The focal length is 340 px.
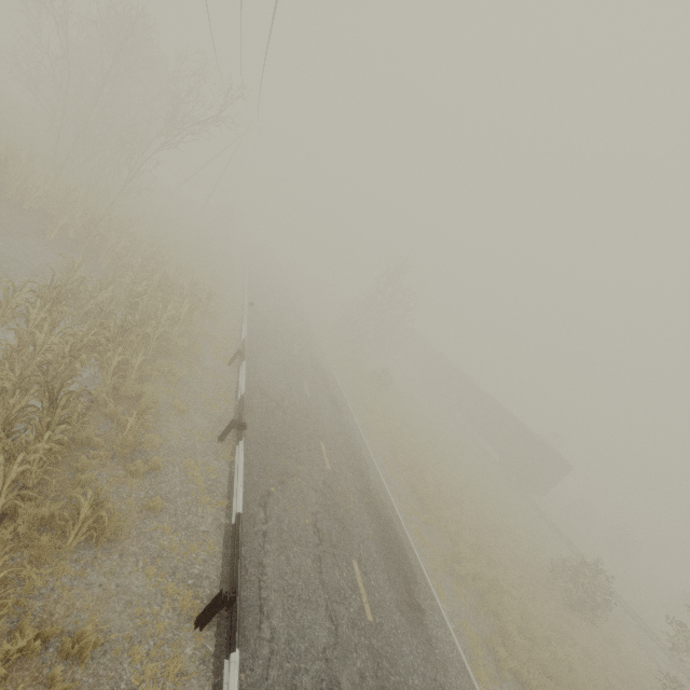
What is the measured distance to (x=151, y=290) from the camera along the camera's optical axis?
12648 millimetres

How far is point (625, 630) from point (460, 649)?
2004 cm

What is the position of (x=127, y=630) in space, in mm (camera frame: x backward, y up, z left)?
(-5328, -4404, 3355)

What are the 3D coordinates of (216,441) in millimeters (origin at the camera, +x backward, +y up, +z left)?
(-10266, -2871, 3834)

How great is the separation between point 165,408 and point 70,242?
1038 cm

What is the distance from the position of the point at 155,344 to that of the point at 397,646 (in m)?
10.9

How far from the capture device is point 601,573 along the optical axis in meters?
17.5

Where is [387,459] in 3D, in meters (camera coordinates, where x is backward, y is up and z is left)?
(-17.86, -5.94, -2.20)

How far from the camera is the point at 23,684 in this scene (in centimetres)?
401

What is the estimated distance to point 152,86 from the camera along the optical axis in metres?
31.4

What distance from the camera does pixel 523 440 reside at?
33031 millimetres

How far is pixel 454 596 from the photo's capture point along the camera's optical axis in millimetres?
12000

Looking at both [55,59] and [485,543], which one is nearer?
[485,543]

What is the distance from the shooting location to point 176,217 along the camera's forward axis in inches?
1238

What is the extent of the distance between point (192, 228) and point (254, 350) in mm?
21009

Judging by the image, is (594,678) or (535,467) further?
(535,467)

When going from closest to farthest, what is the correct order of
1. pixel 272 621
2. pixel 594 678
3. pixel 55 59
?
pixel 272 621, pixel 594 678, pixel 55 59

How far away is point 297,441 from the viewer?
12.9m

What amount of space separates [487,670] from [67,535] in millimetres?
11518

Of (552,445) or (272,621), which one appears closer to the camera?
(272,621)

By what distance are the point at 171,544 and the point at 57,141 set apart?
24149 mm

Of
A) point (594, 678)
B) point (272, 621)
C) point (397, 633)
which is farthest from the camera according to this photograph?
point (594, 678)
